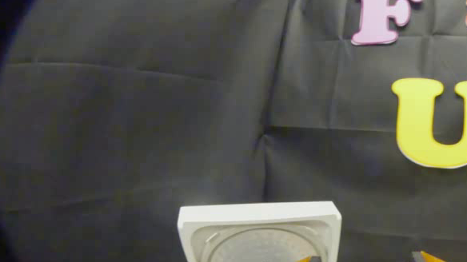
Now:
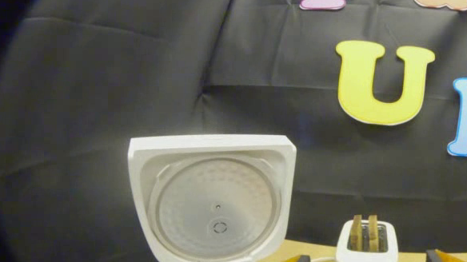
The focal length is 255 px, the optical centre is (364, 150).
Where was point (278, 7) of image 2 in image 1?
[330, 43]
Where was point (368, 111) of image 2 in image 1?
[428, 154]
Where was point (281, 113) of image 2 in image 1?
[342, 156]
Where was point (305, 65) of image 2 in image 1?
[362, 105]
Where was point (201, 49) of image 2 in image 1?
[257, 90]
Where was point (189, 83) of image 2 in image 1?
[248, 125]
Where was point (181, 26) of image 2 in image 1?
[233, 68]
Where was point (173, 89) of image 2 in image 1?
[231, 131]
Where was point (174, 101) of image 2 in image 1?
[234, 142]
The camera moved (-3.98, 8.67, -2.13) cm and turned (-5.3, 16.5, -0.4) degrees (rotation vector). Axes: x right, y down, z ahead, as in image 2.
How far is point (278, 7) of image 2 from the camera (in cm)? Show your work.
In image 1: (330, 43)
Lens distortion: too large to triangulate
Estimated depth ≈ 85.2 cm
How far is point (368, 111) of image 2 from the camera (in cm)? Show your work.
In image 1: (428, 154)
Lens distortion: too large to triangulate
Estimated depth ≈ 88.5 cm
